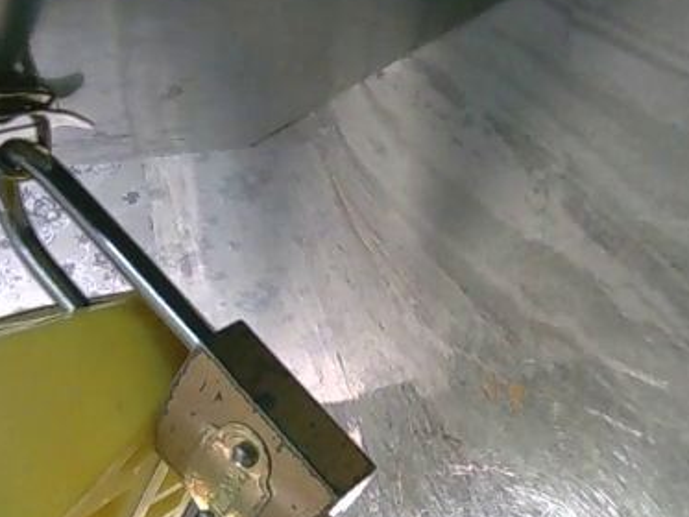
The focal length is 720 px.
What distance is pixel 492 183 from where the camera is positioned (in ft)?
0.31

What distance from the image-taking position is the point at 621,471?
0.248 ft

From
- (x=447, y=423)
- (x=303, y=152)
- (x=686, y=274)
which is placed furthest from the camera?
(x=303, y=152)

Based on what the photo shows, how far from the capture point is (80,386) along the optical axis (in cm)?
10.0

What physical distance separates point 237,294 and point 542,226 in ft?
0.73

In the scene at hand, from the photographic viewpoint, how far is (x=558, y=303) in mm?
83

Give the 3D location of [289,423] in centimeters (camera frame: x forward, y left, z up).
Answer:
(9.3, 0.7, -2.2)

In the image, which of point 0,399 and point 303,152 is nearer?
point 0,399

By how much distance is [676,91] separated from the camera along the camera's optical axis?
6.3cm

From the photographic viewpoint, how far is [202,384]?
0.10 metres

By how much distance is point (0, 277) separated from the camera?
61.9 centimetres

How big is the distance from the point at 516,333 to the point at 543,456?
1.6cm

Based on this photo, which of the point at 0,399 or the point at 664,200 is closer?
the point at 664,200

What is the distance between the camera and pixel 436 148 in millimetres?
107

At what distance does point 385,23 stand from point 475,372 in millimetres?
50

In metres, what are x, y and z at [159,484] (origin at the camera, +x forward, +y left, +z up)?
(0.110, 0.029, -0.035)

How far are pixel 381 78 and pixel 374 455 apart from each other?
3.22 inches
